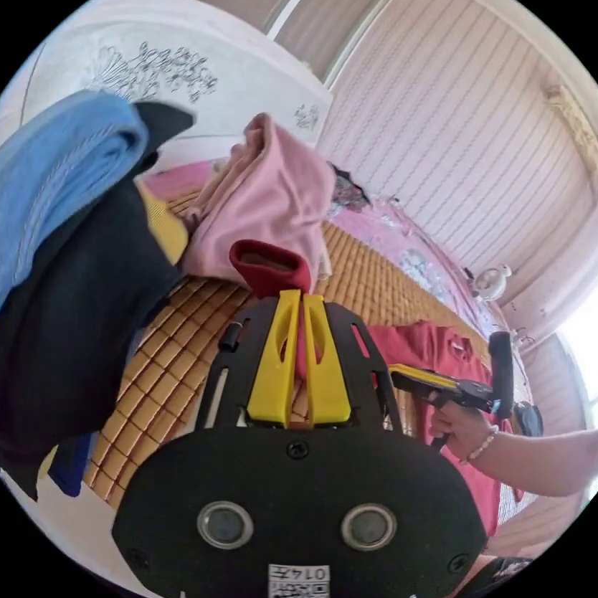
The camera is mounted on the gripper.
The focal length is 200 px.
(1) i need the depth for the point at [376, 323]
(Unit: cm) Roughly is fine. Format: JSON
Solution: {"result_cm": 57}
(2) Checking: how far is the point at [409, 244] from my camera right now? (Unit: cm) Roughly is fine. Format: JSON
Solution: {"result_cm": 127}
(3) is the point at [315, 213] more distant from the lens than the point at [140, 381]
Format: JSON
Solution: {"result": true}
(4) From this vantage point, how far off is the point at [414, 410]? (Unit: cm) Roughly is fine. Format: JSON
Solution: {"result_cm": 42}
